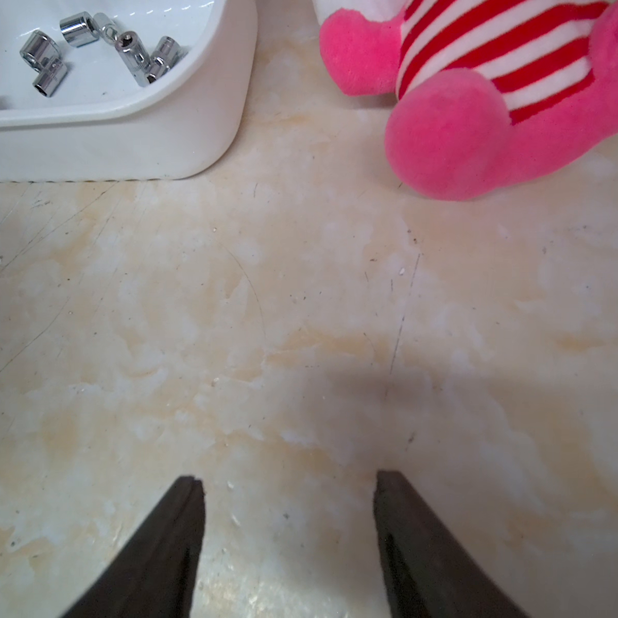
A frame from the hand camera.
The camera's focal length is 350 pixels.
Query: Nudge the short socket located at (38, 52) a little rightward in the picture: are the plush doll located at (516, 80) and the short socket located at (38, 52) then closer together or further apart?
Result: Closer together
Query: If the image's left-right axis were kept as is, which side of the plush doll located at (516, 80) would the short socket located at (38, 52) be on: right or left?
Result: Left
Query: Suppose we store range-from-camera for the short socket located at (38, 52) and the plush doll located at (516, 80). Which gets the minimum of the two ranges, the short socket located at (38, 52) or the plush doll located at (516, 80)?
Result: The plush doll
